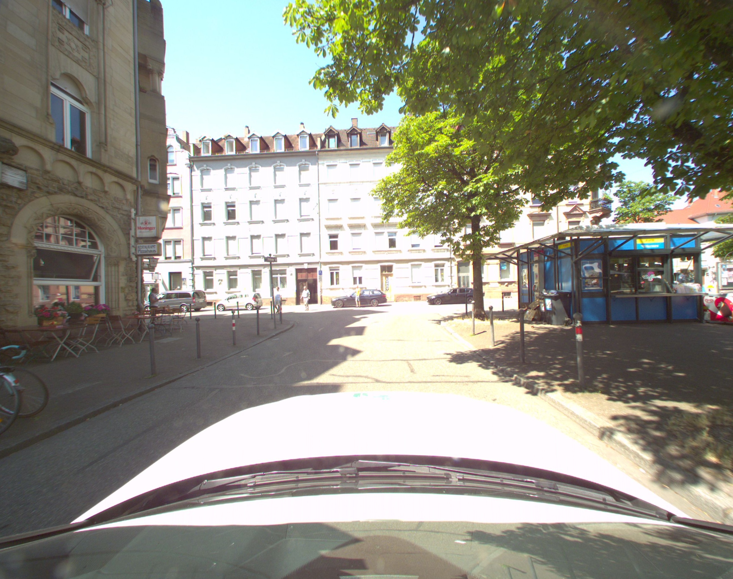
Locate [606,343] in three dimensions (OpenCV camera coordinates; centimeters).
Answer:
(529, 123, 618)

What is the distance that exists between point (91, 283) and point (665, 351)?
1447 centimetres

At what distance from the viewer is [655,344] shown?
583cm

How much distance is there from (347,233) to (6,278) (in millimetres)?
23252

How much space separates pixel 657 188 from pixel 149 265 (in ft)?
46.4

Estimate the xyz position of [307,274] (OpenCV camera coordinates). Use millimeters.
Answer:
(-6680, -1343, 28419)

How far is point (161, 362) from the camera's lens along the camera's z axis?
20.4 feet

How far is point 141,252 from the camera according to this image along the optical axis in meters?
9.17

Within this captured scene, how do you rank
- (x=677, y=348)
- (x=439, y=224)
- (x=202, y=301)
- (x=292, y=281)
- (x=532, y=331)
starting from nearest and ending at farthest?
(x=677, y=348) < (x=532, y=331) < (x=439, y=224) < (x=202, y=301) < (x=292, y=281)

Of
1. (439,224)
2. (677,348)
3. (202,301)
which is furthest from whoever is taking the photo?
(202,301)

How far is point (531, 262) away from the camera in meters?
10.4

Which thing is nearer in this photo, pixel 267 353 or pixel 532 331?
pixel 267 353

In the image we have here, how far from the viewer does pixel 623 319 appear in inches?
333

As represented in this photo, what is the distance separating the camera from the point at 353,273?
28272 mm

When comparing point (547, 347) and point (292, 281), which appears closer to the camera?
point (547, 347)

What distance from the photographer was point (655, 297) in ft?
27.6

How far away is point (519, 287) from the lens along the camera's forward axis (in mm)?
12061

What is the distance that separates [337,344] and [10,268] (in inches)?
301

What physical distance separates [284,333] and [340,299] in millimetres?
13066

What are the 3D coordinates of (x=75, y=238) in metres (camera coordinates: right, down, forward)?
(-8.50, -1.41, 7.88)

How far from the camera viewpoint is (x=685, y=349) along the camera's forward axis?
210 inches

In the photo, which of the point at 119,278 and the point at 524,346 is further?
the point at 119,278

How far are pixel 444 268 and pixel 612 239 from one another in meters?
19.4
